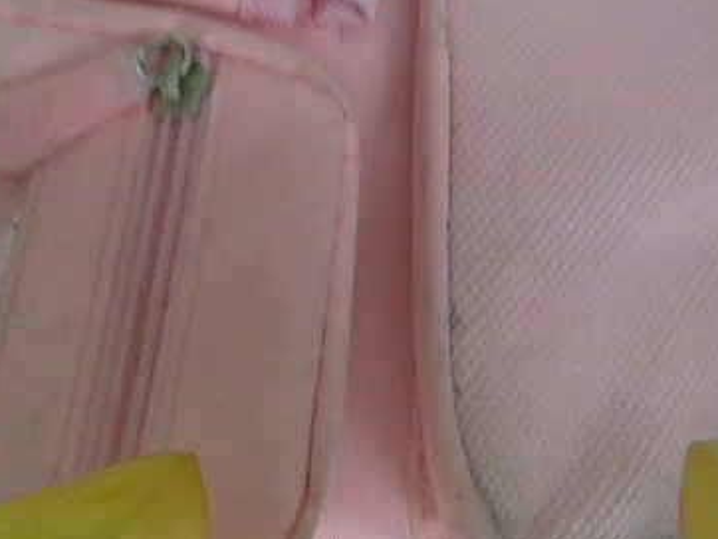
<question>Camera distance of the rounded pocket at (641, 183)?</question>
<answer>15.8cm</answer>
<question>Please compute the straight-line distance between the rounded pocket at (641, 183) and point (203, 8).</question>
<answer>9.8cm</answer>
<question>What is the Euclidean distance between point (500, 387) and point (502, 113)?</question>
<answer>5.5cm</answer>
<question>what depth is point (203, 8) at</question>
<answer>15.6cm</answer>
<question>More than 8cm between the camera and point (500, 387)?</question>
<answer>yes</answer>
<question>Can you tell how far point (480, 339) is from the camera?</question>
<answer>14.1cm</answer>
